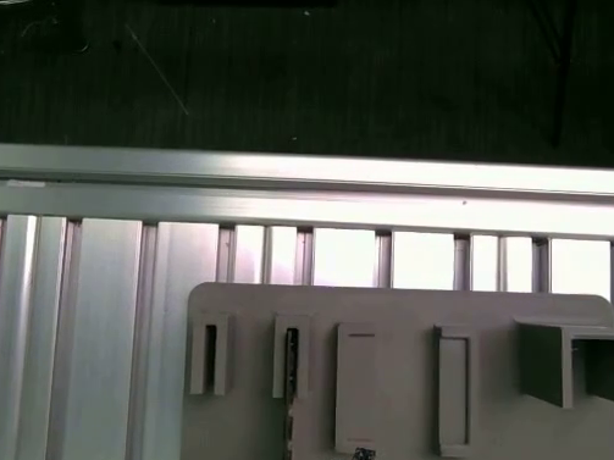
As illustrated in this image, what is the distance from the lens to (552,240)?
0.24 m

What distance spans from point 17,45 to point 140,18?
290mm

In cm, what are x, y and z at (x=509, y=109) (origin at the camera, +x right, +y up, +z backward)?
(44.9, 26.7, -109.0)

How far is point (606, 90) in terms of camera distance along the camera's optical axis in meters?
1.10

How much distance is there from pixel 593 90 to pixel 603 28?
0.492 feet

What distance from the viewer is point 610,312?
0.773ft

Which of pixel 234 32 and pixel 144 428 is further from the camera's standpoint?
pixel 234 32

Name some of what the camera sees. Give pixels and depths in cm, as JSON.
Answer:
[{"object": "holder block", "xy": [394, 445], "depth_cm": 22.4}]

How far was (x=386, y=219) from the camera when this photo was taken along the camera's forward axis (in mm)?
245

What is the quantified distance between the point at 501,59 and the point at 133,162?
3.514 ft

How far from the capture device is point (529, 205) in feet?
0.82

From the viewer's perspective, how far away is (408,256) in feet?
0.80

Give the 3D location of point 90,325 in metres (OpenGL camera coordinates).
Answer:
(-0.107, -0.047, -0.234)

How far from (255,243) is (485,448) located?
14.8 cm

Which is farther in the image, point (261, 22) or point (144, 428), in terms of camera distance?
point (261, 22)

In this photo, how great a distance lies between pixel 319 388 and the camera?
0.23m

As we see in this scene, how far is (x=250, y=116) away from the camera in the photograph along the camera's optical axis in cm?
107.9

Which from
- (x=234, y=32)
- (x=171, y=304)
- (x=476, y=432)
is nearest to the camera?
(x=476, y=432)
